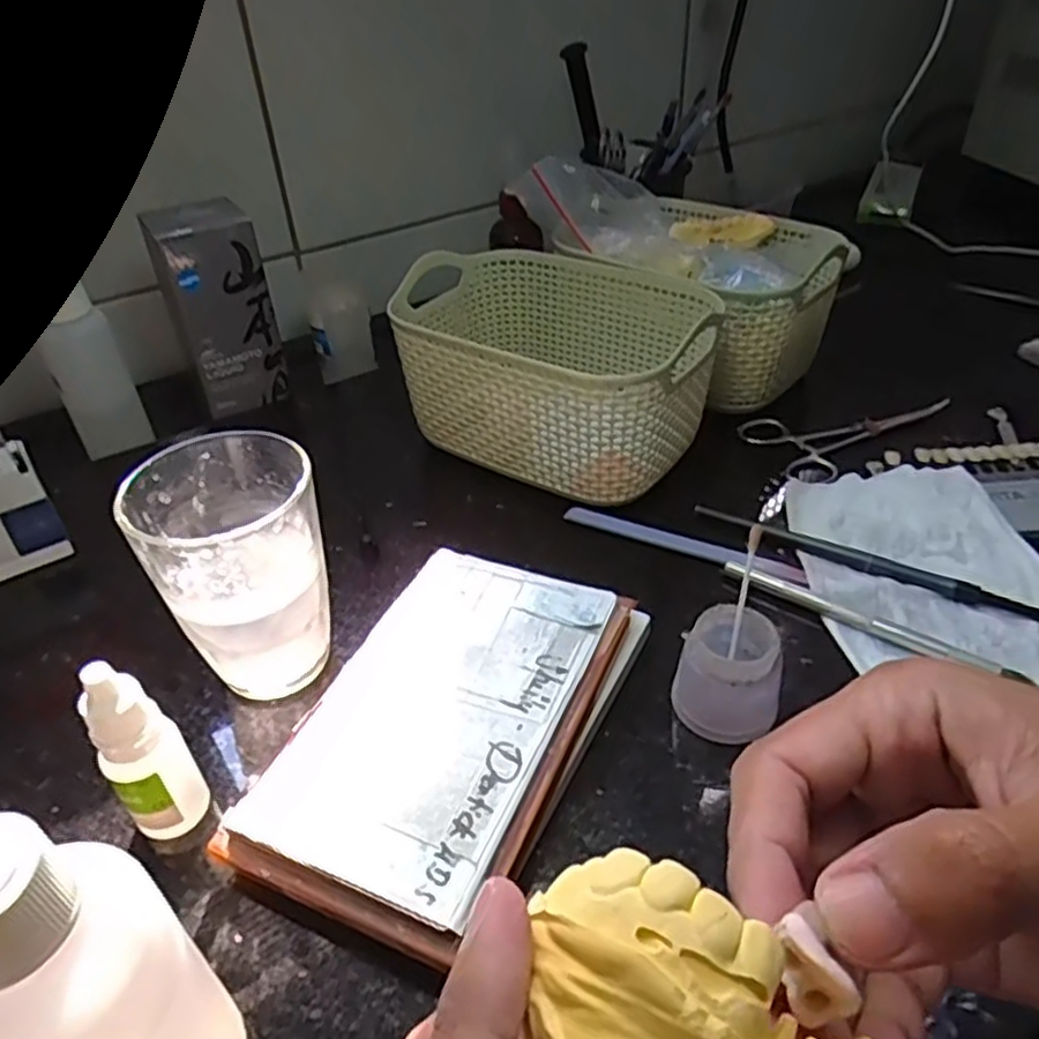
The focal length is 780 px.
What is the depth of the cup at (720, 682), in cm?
29.6
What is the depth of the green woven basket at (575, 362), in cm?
44.0
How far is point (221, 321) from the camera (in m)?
0.466
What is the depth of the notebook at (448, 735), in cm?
29.2
